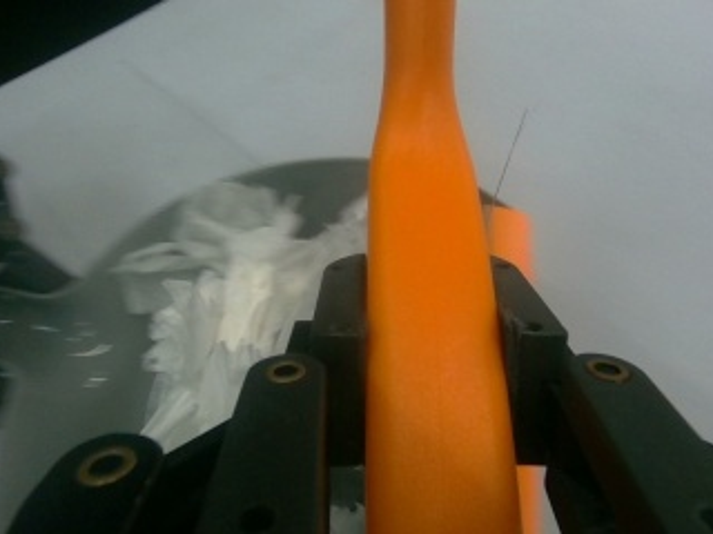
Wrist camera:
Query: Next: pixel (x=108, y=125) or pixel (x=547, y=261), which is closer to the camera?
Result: pixel (x=547, y=261)
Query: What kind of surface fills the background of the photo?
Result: A plain, pale surface
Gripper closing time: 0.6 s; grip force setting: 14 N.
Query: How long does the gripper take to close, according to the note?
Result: The gripper takes 0.6 s to close.
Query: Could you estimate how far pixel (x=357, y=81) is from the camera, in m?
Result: 0.269 meters
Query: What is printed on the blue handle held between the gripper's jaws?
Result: The handle is orange, with no visible print
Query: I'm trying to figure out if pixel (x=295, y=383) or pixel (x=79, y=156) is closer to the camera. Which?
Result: pixel (x=295, y=383)
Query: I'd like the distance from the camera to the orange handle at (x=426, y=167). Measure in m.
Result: 0.105 meters
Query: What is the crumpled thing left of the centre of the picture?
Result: Thin, white crumpled material
